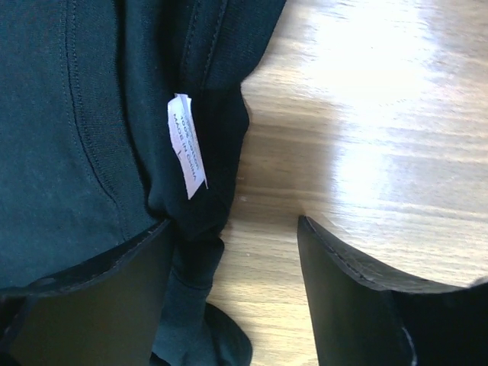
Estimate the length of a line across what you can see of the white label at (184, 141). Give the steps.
Actual span ≈ 4.3 cm
Edges: (175, 94), (195, 192)
Span in pixels = √((195 - 175)² + (192 - 94)²) = 100 px
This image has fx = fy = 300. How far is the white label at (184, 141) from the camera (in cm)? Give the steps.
Distance = focal length · actual span / span in pixels = 300 · 4.3 / 100 = 12.9 cm
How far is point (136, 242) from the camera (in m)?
0.108
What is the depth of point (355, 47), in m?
0.115
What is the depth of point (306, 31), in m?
0.114
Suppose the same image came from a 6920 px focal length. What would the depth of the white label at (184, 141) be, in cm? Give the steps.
Distance = focal length · actual span / span in pixels = 6920 · 4.3 / 100 = 297.6 cm
